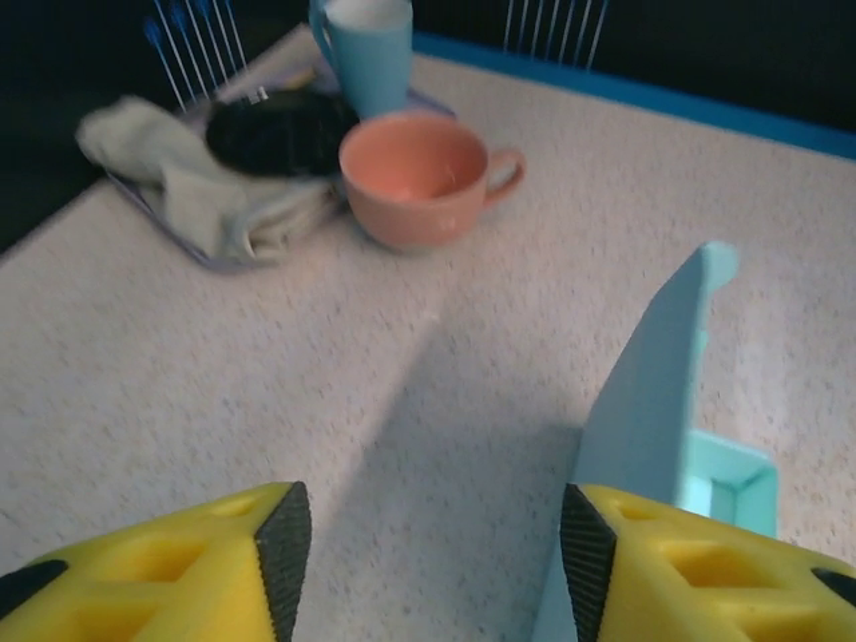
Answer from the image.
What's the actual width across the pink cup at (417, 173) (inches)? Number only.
5.8
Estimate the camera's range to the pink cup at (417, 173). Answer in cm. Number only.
45.7
